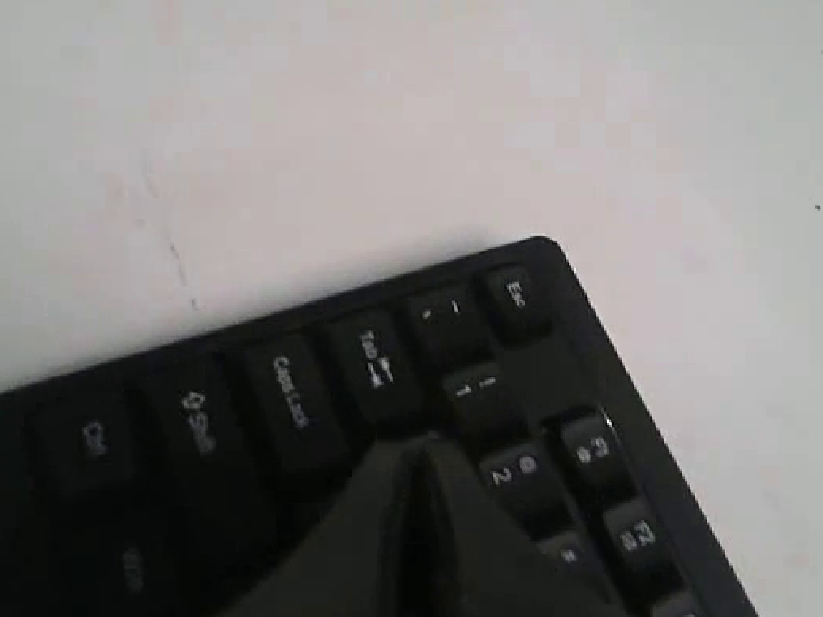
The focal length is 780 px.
[request] What's the distance from the claw tips to the keyboard @ x=129, y=492?
[a] 8.2 cm
[b] 5.7 cm
[reply] [b]
